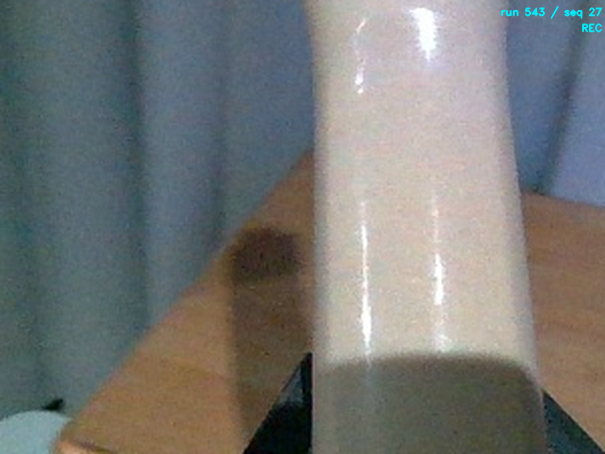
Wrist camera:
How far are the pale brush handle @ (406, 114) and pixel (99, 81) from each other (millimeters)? approximately 675 mm
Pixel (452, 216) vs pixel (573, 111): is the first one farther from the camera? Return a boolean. false
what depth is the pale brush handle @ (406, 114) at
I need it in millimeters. approximately 86 mm
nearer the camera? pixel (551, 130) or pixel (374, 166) pixel (374, 166)
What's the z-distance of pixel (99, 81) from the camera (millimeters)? approximately 723 mm
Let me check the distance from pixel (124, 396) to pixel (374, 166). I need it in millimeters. approximately 430 mm
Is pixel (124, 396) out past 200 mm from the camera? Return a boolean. true
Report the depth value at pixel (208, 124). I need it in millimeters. approximately 721 mm
